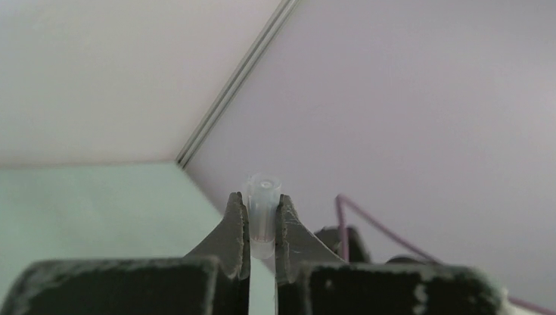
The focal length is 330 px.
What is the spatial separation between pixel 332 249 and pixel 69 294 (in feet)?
1.172

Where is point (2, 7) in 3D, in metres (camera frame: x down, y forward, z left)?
(-0.190, 0.405, 0.351)

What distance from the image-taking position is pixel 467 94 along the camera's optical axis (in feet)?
2.216

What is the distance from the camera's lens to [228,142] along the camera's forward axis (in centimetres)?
91.5

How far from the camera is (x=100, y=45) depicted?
53.7 cm

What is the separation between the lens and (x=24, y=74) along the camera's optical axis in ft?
1.562

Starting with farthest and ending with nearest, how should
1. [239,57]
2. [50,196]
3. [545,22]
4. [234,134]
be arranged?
1. [234,134]
2. [239,57]
3. [545,22]
4. [50,196]

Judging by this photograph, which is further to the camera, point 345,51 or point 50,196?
point 345,51

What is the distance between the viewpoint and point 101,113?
0.631m

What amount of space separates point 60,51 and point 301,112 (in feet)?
1.705

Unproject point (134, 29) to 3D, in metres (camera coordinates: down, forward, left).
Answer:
(-0.224, 0.563, 0.252)

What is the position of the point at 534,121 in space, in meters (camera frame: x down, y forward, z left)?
(-0.069, 0.630, -0.491)

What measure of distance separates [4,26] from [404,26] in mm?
716

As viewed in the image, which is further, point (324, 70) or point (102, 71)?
point (324, 70)

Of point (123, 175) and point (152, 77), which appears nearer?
point (152, 77)

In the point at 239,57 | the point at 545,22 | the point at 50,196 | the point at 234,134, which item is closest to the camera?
the point at 50,196

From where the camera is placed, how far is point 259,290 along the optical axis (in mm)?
739

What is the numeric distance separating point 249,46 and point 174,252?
53.3 centimetres

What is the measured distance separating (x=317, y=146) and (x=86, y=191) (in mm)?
519

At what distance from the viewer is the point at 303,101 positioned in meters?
0.823

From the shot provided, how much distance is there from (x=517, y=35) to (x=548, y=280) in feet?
1.564

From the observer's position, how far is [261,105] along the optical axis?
870mm

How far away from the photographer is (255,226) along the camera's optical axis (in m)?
0.121
